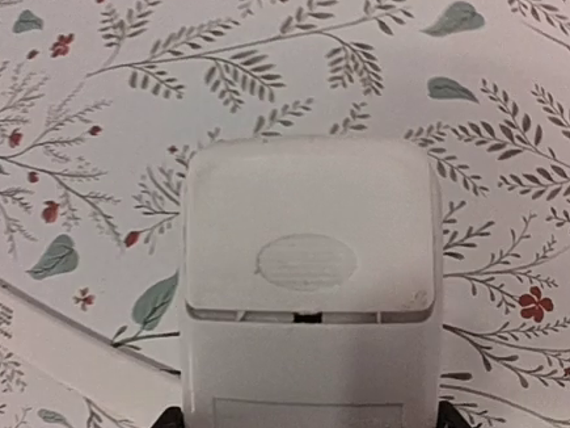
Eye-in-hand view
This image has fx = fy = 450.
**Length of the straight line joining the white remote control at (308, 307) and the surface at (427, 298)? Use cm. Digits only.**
2.3

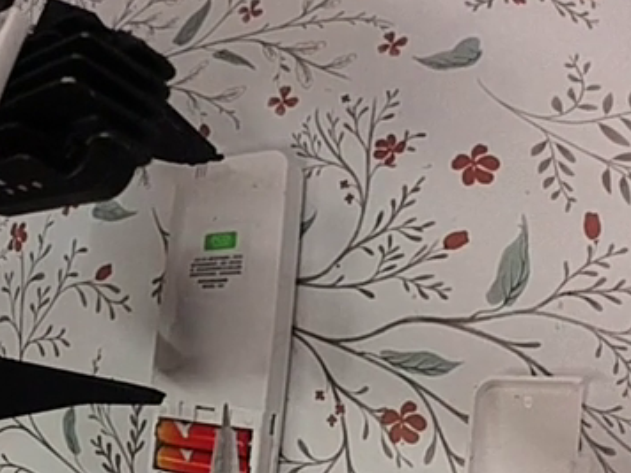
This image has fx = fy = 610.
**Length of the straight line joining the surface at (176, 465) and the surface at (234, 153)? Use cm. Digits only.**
13.7

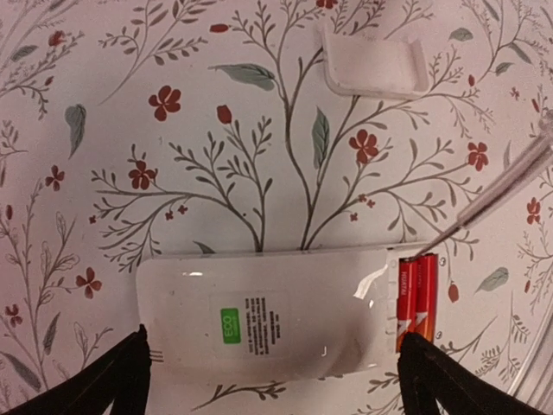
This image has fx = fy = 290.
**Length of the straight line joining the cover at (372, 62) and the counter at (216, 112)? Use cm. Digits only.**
8.3

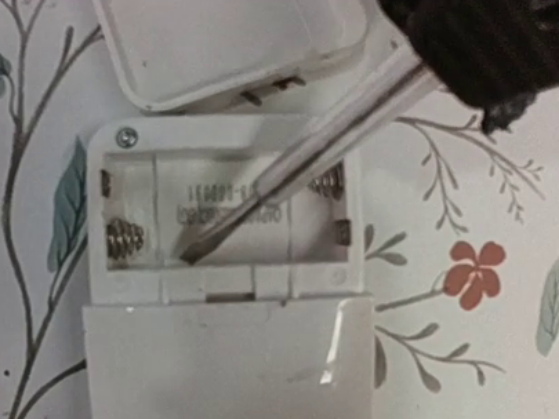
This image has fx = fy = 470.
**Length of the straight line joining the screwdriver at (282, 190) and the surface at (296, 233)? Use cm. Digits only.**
1.1

